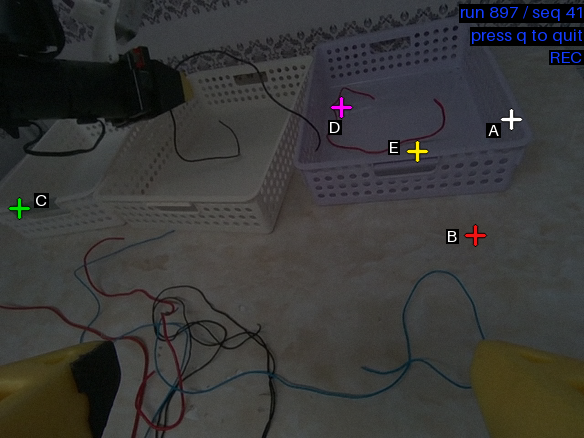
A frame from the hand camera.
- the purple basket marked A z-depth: 0.40 m
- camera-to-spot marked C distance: 0.52 m
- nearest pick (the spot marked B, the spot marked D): The spot marked B
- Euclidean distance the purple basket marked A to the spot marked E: 0.13 m
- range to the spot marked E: 0.50 m
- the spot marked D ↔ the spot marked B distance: 0.33 m
